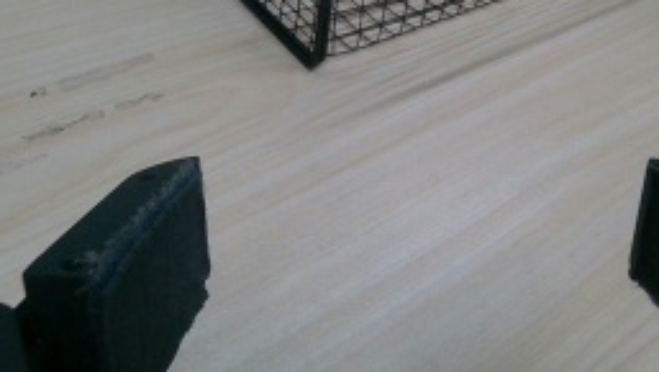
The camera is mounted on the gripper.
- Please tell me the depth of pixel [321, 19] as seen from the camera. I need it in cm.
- 23.3 cm
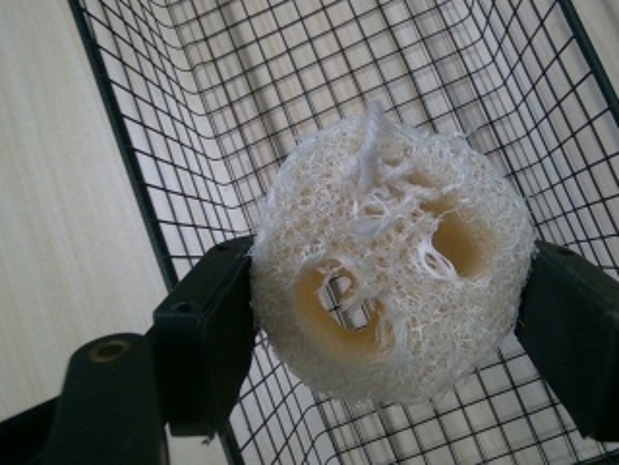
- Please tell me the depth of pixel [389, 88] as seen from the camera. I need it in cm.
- 20.5 cm
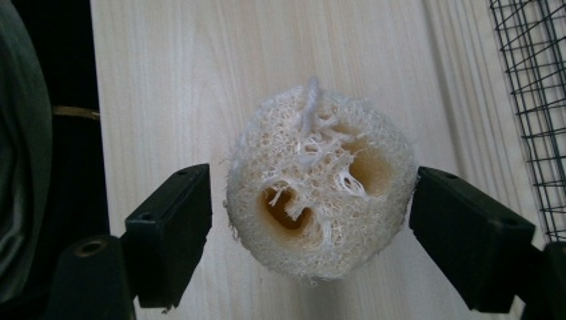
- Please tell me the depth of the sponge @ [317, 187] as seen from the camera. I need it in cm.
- 8.9 cm
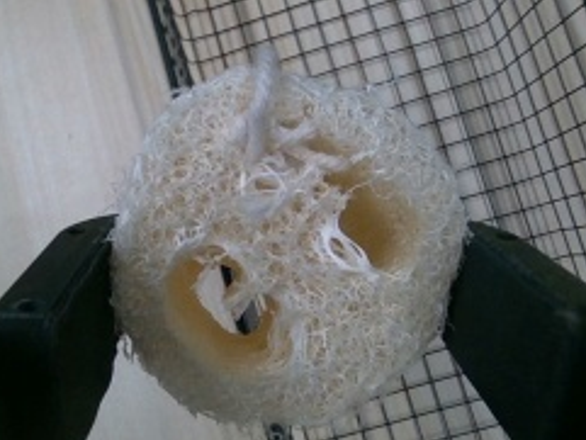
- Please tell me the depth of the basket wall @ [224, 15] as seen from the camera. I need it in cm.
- 26.7 cm
